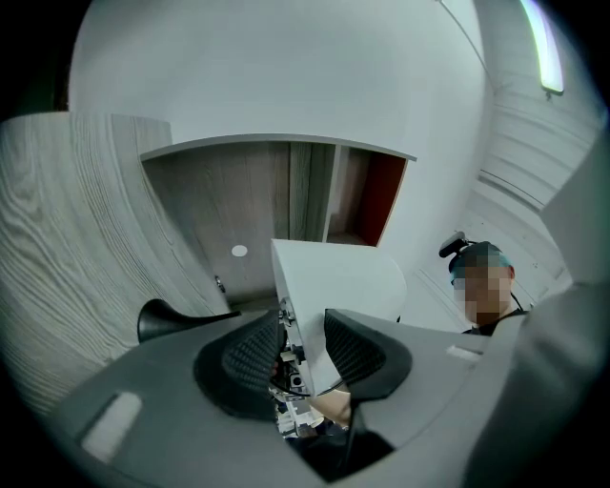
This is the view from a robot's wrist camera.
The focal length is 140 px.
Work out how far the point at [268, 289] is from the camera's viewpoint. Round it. 61 centimeters
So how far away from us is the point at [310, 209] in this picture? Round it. 40 centimeters
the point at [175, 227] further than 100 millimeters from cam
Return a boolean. true
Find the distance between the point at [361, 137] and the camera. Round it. 36 centimeters
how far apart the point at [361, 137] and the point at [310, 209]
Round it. 27 centimeters
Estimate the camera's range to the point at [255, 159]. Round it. 31 centimeters
